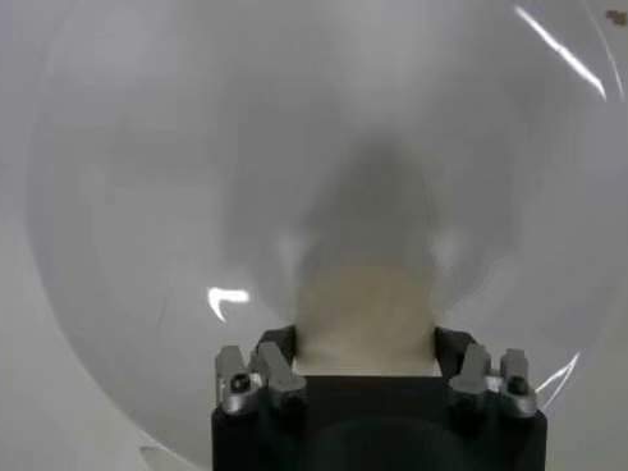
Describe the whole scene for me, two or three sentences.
A black gripper with silver metal fittings reaches in from the bottom edge, with a pale beige, blurry object between its fingers. Behind it is a large, round, glossy whitish-grey surface with bright reflections. A small brown bit is visible at the top right corner.

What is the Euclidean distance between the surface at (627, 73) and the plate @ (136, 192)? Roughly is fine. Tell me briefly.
From the surface at (627, 73) to the plate @ (136, 192) it is 0.29 m.

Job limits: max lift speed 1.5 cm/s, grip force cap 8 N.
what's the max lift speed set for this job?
The max lift speed is 1.5 cm/s.

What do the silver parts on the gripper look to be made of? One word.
Metal

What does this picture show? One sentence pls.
A robot gripper with a pale beige object between its fingers, over a big shiny round surface.

